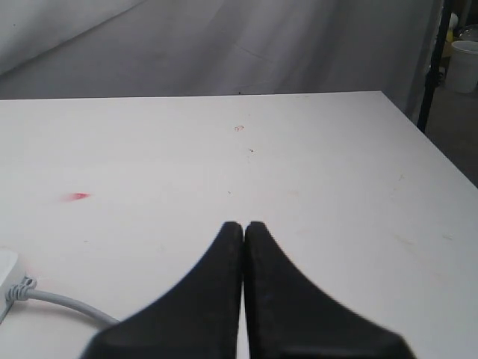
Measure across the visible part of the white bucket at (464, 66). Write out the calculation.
True span ≈ 37.5 cm
Edge pixels: (461, 40), (461, 93)
Apparent span = 93 - 40 = 53 px
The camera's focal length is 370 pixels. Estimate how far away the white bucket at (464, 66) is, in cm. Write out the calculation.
Depth = focal length · true span / apparent span = 370 · 37.5 / 53 = 261.8 cm
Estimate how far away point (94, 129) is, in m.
0.567
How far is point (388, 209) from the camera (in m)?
0.411
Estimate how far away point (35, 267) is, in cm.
33.8
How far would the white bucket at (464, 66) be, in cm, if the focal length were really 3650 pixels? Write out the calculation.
Depth = focal length · true span / apparent span = 3650 · 37.5 / 53 = 2582.5 cm
